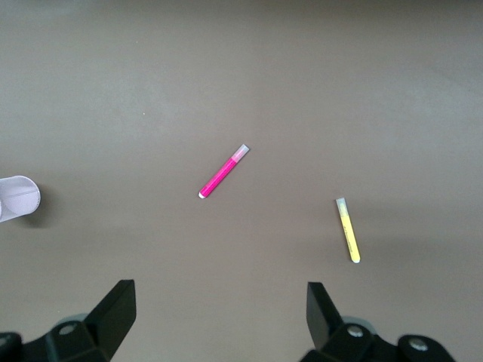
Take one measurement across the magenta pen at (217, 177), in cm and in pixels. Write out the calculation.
True span ≈ 13.3 cm
Opposite edges: (200, 197), (246, 146)
Apparent span = sqrt((246 - 200)^2 + (197 - 146)^2) = 69 px
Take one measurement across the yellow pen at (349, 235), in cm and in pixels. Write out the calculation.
True span ≈ 13.1 cm
Opposite edges: (340, 199), (356, 262)
Apparent span = sqrt((356 - 340)^2 + (262 - 199)^2) = 65 px
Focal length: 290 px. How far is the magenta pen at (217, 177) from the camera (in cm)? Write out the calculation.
Depth = focal length * true span / apparent span = 290 * 13.3 / 69 = 55.9 cm
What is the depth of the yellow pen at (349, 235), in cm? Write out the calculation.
Depth = focal length * true span / apparent span = 290 * 13.1 / 65 = 58.4 cm
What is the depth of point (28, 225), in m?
0.61
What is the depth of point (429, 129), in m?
0.54
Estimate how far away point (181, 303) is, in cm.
61.0
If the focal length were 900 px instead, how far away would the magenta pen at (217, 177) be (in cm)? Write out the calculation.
Depth = focal length * true span / apparent span = 900 * 13.3 / 69 = 173.5 cm
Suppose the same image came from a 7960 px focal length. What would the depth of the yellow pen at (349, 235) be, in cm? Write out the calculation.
Depth = focal length * true span / apparent span = 7960 * 13.1 / 65 = 1604.2 cm
